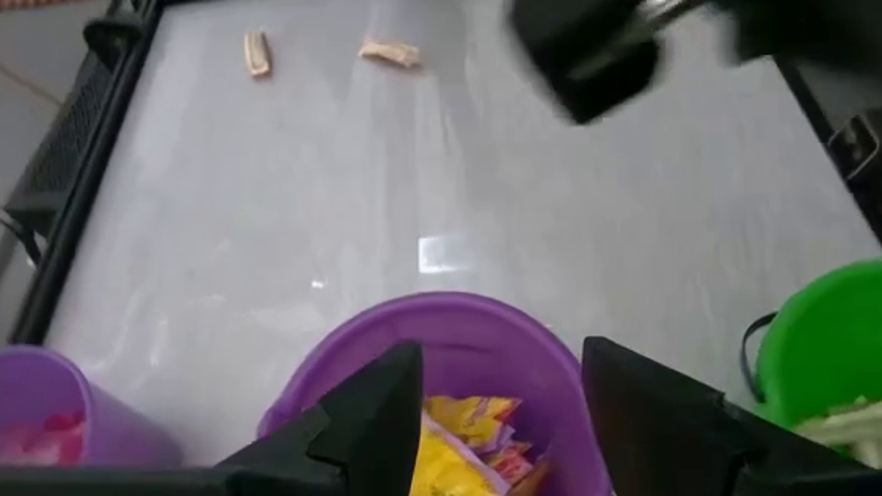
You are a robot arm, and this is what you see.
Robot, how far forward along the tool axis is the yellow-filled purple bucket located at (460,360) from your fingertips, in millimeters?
181 millimeters.

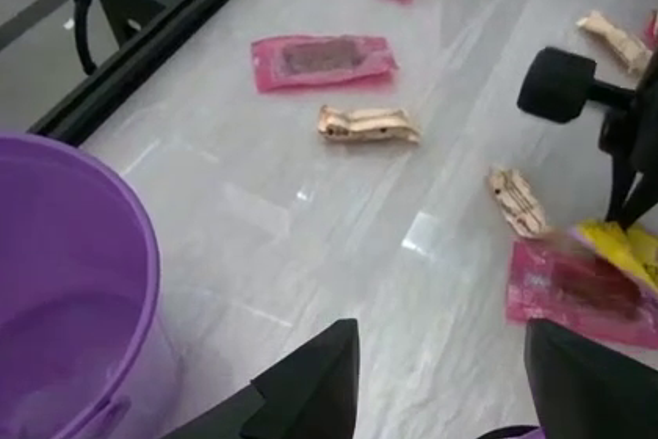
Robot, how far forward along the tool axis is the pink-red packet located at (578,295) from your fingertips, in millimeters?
215 millimeters.

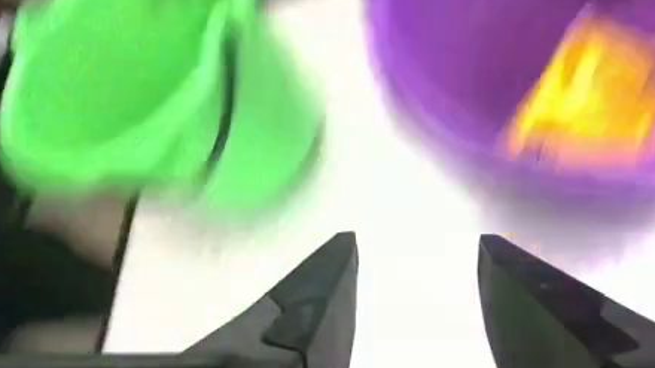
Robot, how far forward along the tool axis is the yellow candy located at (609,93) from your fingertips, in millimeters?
128 millimeters.

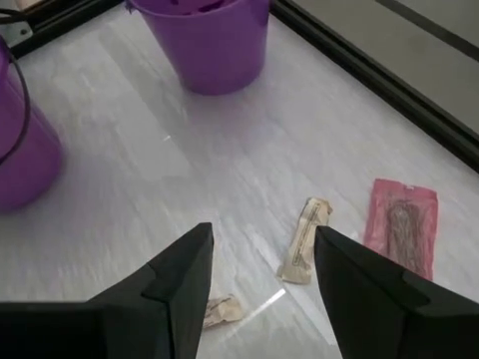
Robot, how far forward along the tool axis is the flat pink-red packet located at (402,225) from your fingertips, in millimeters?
153 millimeters.

